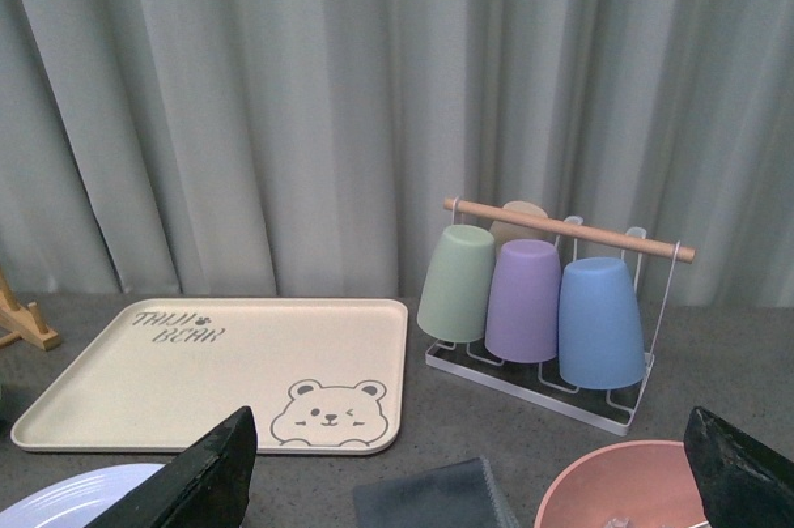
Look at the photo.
1. Say whether the plate near (46, 518) is left of the gripper. Return a boolean.
true
2. Still short of the plate near (46, 518) after the jaws advance 0.4 metres straight ahead? Return a boolean.
false
3. From the hand camera, give the plate near (46, 518)'s vertical offset from the gripper centerline. Answer in m.
down 0.278
